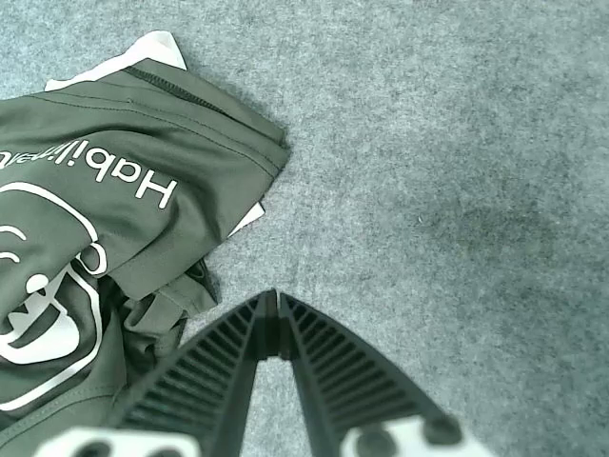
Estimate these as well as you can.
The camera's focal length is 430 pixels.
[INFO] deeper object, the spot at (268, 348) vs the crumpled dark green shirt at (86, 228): The crumpled dark green shirt at (86, 228)
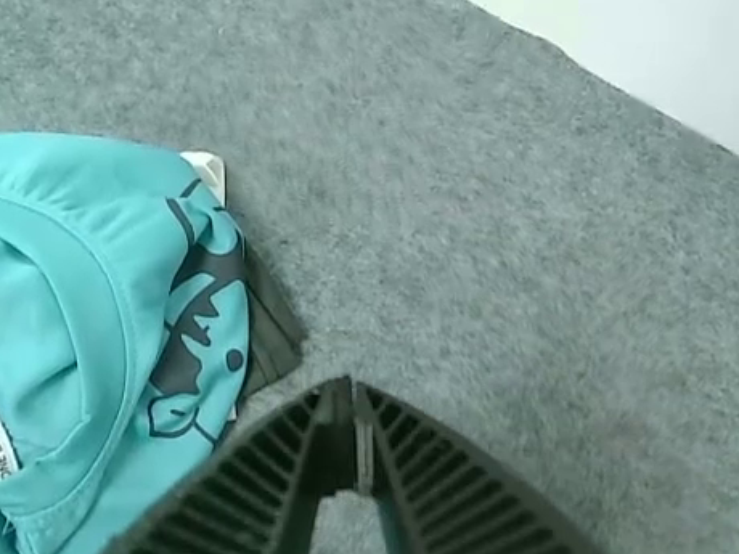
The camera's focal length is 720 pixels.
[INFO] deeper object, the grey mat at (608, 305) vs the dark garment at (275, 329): The grey mat
